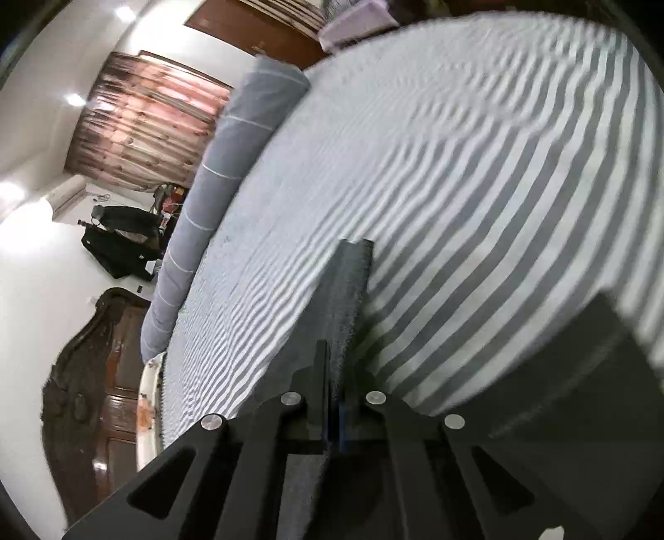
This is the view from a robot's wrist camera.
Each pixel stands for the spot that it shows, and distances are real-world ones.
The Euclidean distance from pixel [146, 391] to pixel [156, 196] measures 2.747 m.
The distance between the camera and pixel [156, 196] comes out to 2.604 m.
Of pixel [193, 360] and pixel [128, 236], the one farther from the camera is pixel [128, 236].
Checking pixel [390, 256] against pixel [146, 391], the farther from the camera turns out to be pixel [146, 391].
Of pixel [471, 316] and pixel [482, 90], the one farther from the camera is pixel [482, 90].
